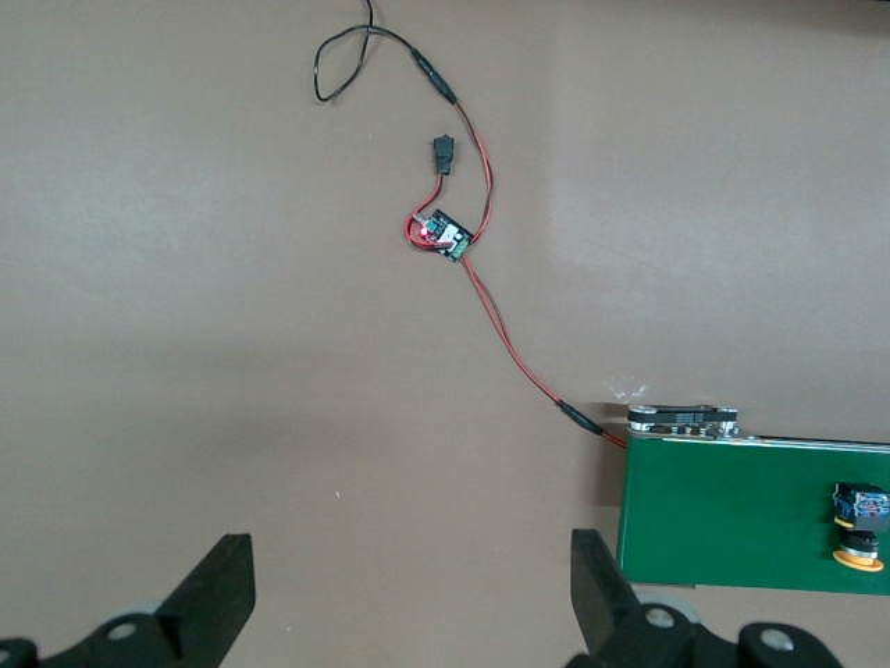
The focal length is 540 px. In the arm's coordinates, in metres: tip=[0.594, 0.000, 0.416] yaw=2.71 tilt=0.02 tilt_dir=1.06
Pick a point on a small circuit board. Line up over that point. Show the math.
Small circuit board: at (442, 230)
Where the gripper would land: (441, 354)
Error right in the picture ≈ 0.004 m
Error up in the picture ≈ 0.132 m
Picture right, in the arm's axes = (cos(yaw), sin(yaw)) = (cos(2.71), sin(2.71)) = (-0.908, 0.418)
Picture up, in the arm's axes = (-sin(yaw), cos(yaw)) = (-0.418, -0.908)
Move = error right × picture right + error up × picture up = 0.004 × (-0.908, 0.418) + 0.132 × (-0.418, -0.908) = (-0.059, -0.118) m
Target = tip + move = (0.594, 0.000) + (-0.059, -0.118) = (0.535, -0.118) m
Distance to move = √((-0.059)² + (-0.118)²) = 0.132 m
Lined up before moving (within 0.02 m)? 0.132 ≥ 0.02, so no
